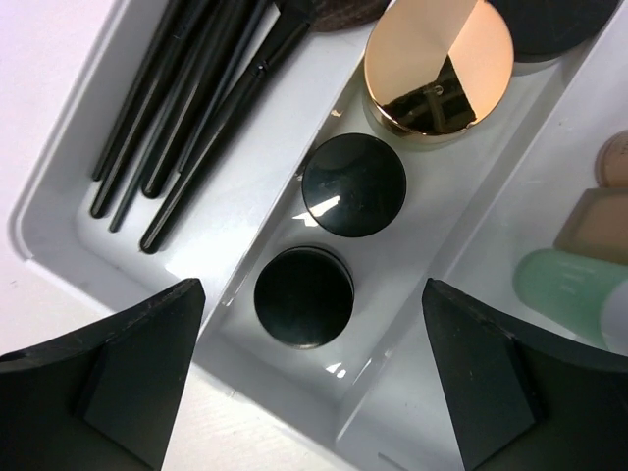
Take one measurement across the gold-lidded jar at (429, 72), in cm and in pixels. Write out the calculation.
Actual size ≈ 5.4 cm
Opposite edges: (364, 72), (511, 72)
Size in pixels = 511 - 364 = 147 px
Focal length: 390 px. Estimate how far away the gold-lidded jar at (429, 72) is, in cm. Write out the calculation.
Distance = focal length * actual size / size in pixels = 390 * 5.4 / 147 = 14.3 cm
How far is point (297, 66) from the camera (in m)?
0.194
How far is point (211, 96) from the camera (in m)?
0.195
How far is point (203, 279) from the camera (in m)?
0.208
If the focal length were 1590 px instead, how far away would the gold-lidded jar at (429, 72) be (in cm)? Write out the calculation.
Distance = focal length * actual size / size in pixels = 1590 * 5.4 / 147 = 58.4 cm
